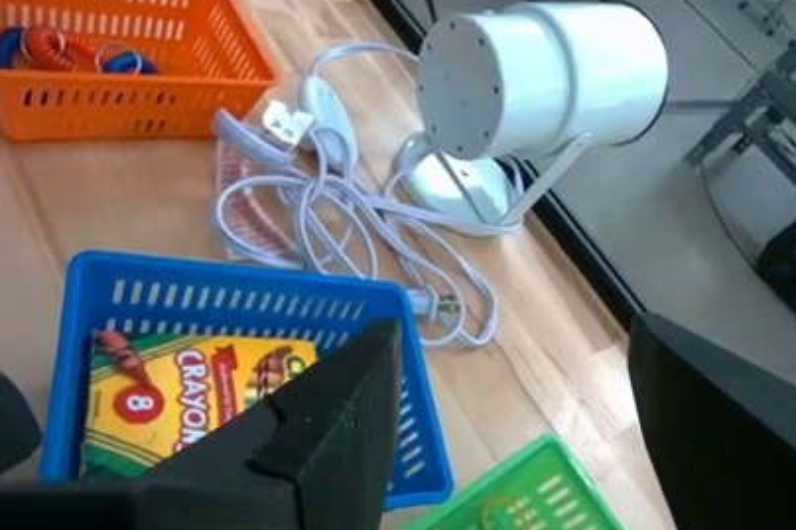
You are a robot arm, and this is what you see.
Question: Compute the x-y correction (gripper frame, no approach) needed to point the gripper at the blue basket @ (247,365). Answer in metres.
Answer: 0.11 left / 0.10 down

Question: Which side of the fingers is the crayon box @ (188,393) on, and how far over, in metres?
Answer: 0.13 left

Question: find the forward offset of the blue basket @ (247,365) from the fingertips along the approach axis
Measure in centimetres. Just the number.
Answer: 15

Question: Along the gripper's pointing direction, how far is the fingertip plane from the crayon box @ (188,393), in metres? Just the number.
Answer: 0.13

